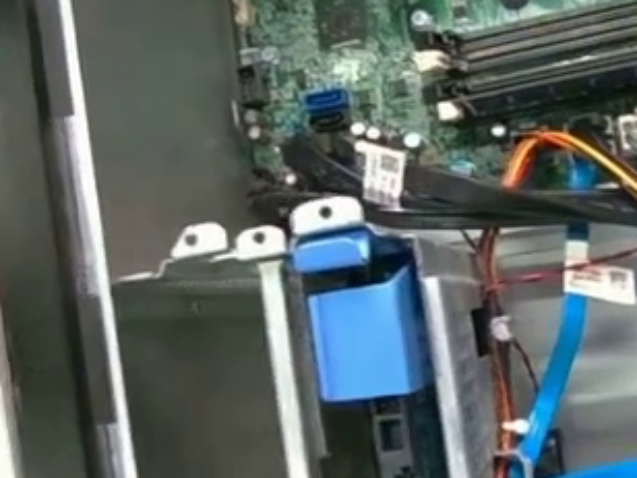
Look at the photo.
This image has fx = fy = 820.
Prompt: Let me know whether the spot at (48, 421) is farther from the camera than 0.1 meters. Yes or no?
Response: Yes.

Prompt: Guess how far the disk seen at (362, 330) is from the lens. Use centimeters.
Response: The z-distance from the camera to the disk seen at (362, 330) is 19.4 centimeters.

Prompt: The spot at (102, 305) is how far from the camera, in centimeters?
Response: From the viewpoint of this photo, the spot at (102, 305) is 20.7 centimeters away.

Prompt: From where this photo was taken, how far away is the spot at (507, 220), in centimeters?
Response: From the lens, the spot at (507, 220) is about 26.8 centimeters away.

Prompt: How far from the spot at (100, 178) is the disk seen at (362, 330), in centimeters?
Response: The spot at (100, 178) lies at a distance from the disk seen at (362, 330) of about 8.8 centimeters.

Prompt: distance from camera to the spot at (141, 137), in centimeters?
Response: The spot at (141, 137) is at a depth of 26.3 centimeters.

